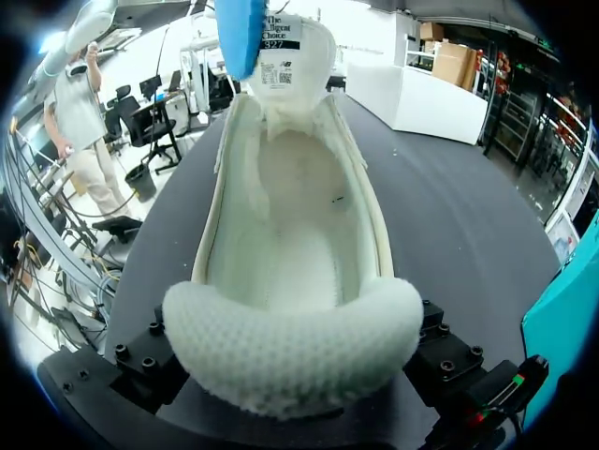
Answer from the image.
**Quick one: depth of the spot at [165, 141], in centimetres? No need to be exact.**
Around 179 cm.

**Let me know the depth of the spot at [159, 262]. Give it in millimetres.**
That's 150 mm.

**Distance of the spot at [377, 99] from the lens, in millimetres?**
Around 390 mm.

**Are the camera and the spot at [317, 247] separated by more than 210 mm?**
No

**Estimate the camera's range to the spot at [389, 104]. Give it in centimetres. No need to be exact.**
It's 34 cm away.

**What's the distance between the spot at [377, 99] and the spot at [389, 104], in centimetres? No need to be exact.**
Approximately 6 cm.

